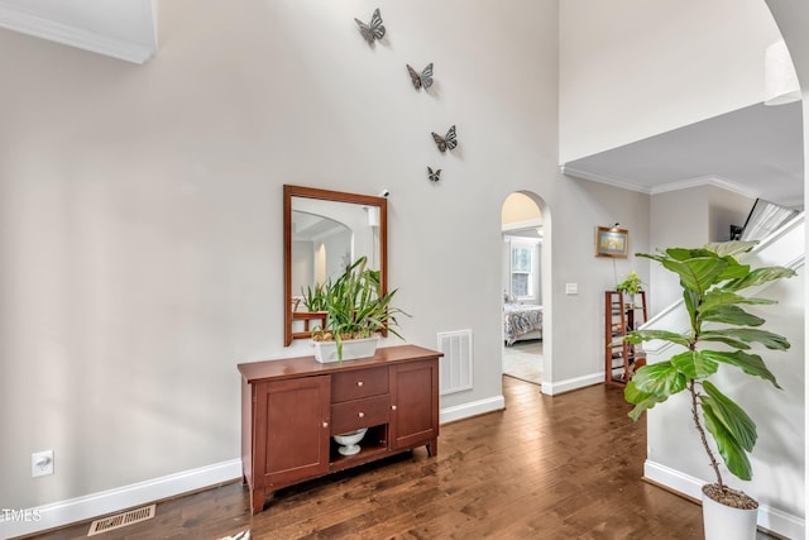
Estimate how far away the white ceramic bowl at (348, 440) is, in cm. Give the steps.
Endpoints: (333, 438), (367, 429)
True size ~ 23.4 cm
Size in pixels = sqrt((367 - 333)**2 + (438 - 429)**2) = 35 px
Focal length ~ 370 px
Depth = focal length * true size / size in pixels = 370 * 23.4 / 35 = 247.4 cm
